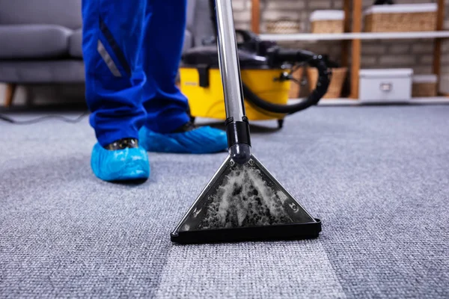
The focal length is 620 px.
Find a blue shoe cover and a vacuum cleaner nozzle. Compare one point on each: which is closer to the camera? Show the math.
Blue shoe cover: at (185, 140), depth ≈ 169.4 cm
Vacuum cleaner nozzle: at (244, 209), depth ≈ 117.4 cm
Comparison: 117.4 < 169.4
Closer: vacuum cleaner nozzle
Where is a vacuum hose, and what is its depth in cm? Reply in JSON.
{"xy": [295, 57], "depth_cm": 198.3}
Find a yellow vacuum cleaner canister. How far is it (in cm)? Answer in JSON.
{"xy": [215, 95], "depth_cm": 202.7}
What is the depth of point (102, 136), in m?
1.488
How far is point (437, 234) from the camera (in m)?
1.193
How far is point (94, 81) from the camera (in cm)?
145.0
